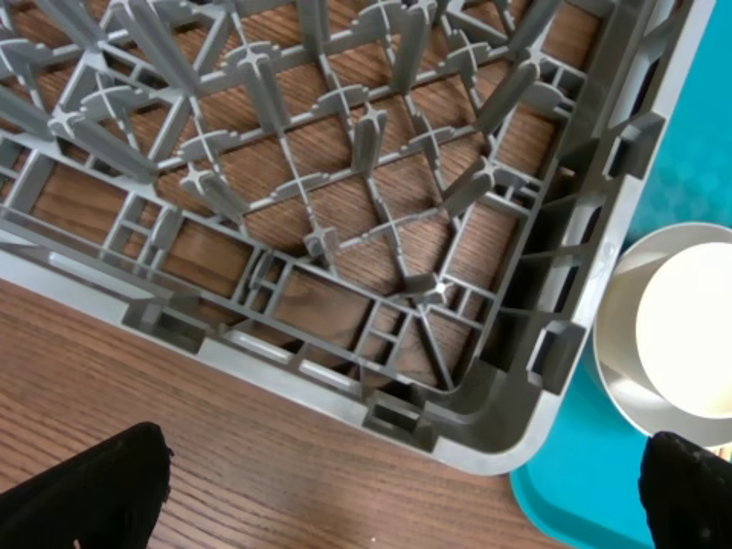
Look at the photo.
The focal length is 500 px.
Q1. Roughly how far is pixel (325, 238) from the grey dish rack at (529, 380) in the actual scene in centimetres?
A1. Approx. 10.4 cm

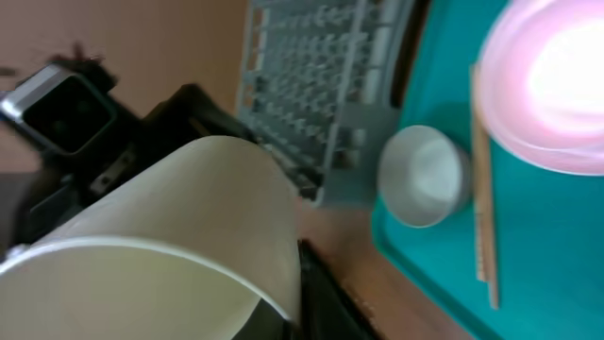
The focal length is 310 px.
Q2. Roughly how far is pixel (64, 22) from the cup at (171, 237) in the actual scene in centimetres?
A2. Approx. 90.5 cm

